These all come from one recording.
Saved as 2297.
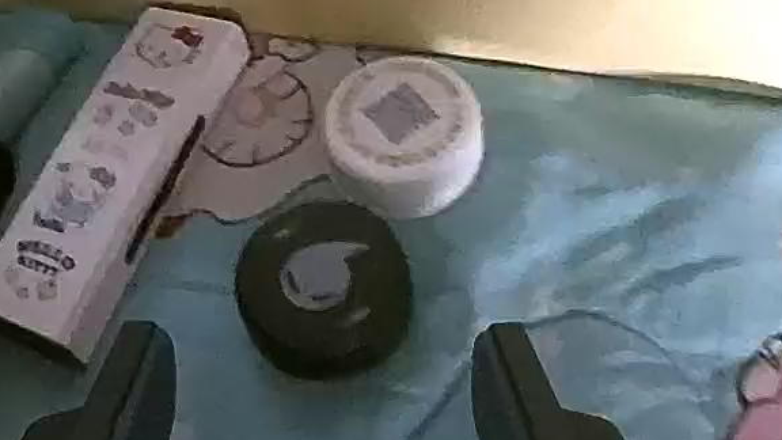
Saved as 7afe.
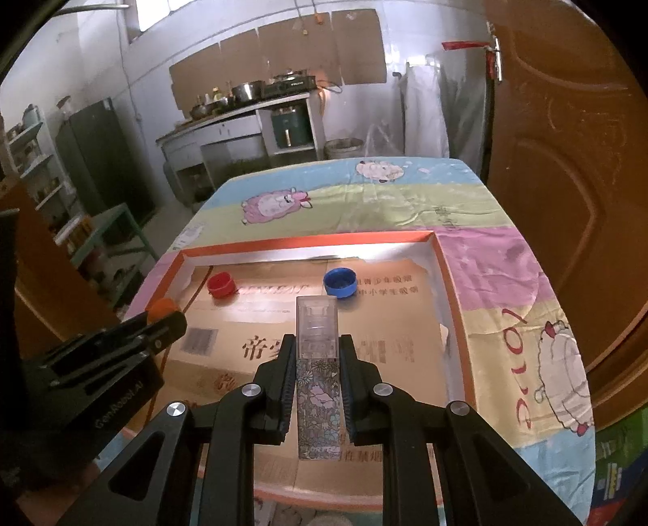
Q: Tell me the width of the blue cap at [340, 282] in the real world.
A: approximately 30 mm
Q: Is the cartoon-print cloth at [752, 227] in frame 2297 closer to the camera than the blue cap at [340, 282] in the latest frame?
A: yep
